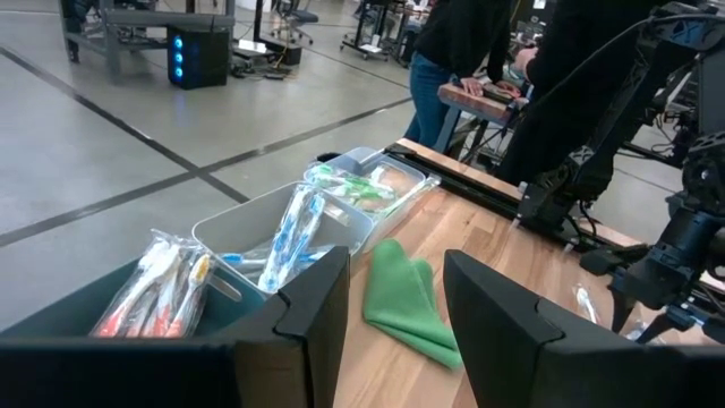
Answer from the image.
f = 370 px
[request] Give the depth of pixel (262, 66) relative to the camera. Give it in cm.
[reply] 425.9 cm
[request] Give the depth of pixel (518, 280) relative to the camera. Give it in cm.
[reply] 59.3 cm
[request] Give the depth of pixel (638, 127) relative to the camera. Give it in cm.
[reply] 62.7 cm
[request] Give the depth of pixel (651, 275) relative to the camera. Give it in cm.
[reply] 44.8 cm
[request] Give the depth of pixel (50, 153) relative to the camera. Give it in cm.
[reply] 203.7 cm
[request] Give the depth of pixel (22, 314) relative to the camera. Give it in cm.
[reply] 122.6 cm
